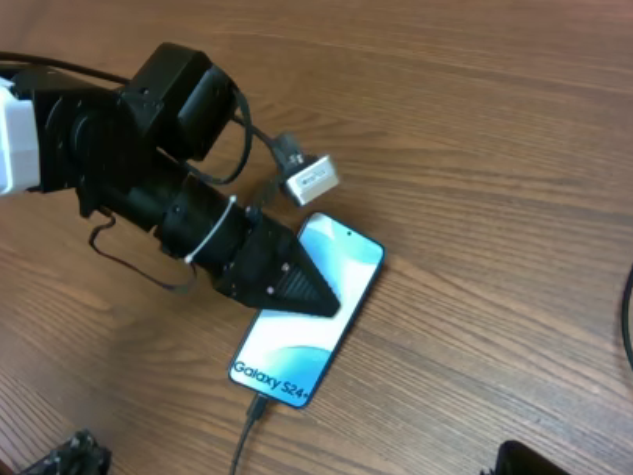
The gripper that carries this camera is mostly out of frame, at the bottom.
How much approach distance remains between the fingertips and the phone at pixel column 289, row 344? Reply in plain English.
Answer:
The approach-axis offset between the TCP and the phone at pixel column 289, row 344 is 30.6 cm.
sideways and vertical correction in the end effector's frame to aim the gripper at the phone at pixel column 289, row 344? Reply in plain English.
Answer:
The in-plane displacement from the gripper axis to the phone at pixel column 289, row 344 amounts to 1.8 cm left and 16.4 cm down.
